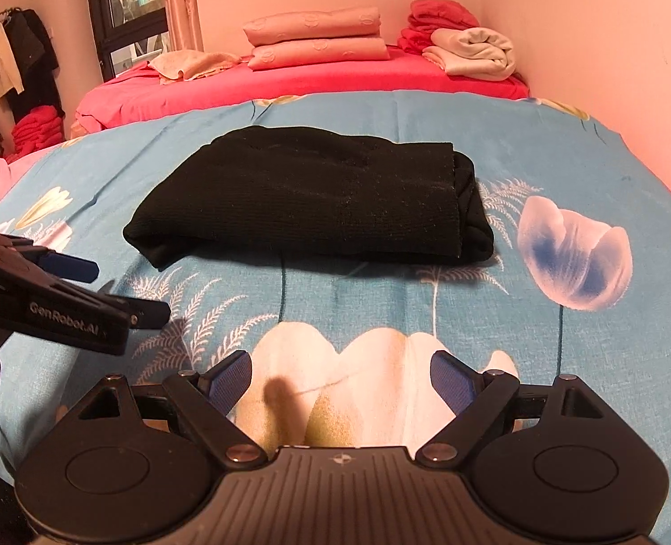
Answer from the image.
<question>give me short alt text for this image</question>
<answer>Folded black fabric on a blue floral bedspread</answer>
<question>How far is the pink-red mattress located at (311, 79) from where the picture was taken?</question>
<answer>Approximately 969mm.</answer>
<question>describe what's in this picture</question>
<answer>A folded black cloth item lies on a blue floral bedspread in front of a black gripper, with part of another gripper at the left and a red-covered bed holding folded bedding in the background.</answer>
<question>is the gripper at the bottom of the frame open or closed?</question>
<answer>The gripper is open, with a wide gap between its two fingers.</answer>
